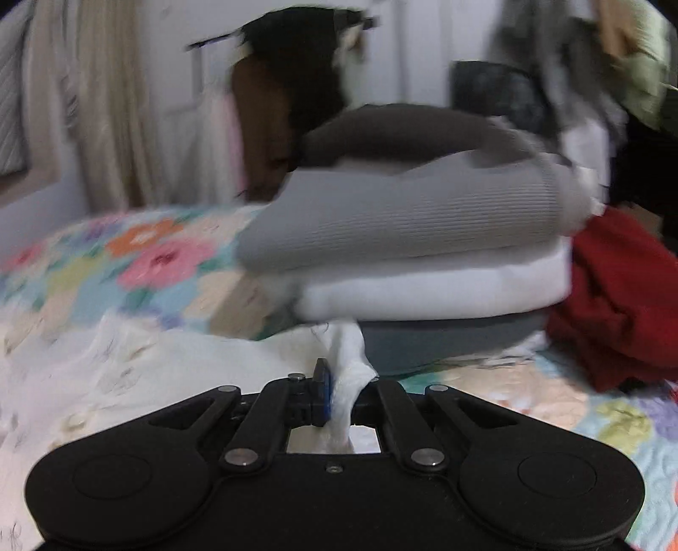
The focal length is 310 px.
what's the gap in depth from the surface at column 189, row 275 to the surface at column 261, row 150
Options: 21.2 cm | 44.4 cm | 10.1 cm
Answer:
44.4 cm
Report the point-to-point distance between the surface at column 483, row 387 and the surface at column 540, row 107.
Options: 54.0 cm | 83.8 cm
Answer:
83.8 cm
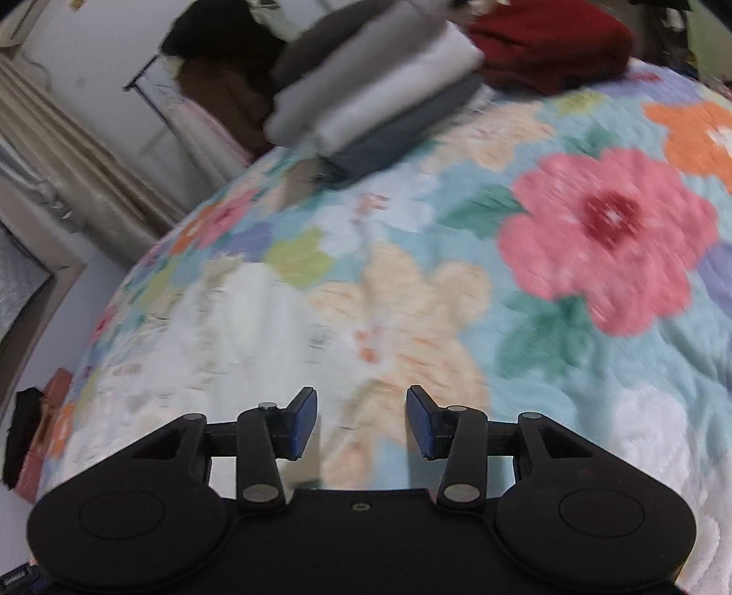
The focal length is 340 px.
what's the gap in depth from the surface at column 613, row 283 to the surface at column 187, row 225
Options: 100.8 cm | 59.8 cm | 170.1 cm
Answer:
59.8 cm
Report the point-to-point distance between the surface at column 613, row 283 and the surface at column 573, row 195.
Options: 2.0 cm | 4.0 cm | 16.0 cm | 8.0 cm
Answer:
8.0 cm
